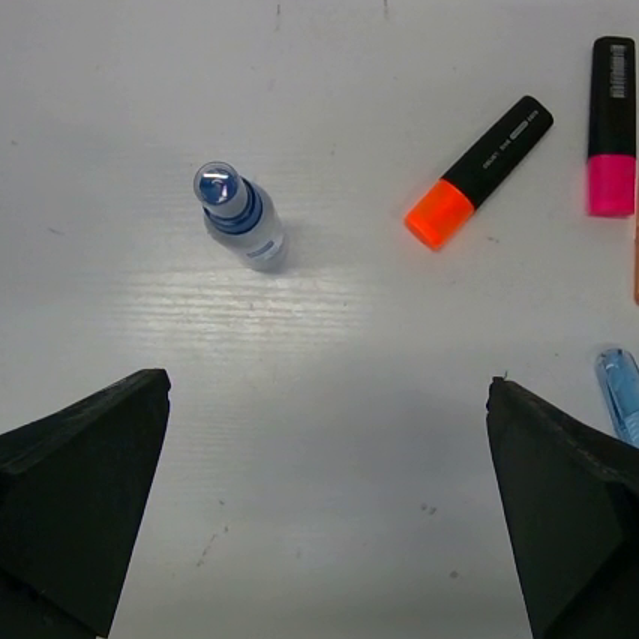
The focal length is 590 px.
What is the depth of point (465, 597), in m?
0.334
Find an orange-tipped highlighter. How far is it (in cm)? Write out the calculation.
Pixel: (476, 174)
Opposite edges: (418, 236), (542, 105)
Apparent size = sqrt((542 - 418)^2 + (236 - 105)^2) = 180 px
Real size ≈ 10.5 cm
Depth = focal length * real size / apparent size = 590 * 10.5 / 180 = 34.4 cm
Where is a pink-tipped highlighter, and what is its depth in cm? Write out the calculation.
Pixel: (612, 54)
Opposite edges: (610, 216), (614, 36)
Apparent size = sqrt((614 - 610)^2 + (216 - 36)^2) = 180 px
Real size ≈ 10.5 cm
Depth = focal length * real size / apparent size = 590 * 10.5 / 180 = 34.4 cm
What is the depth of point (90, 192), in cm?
33.8
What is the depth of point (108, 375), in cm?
33.4
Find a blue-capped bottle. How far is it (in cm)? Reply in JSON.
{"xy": [243, 222], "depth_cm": 23.8}
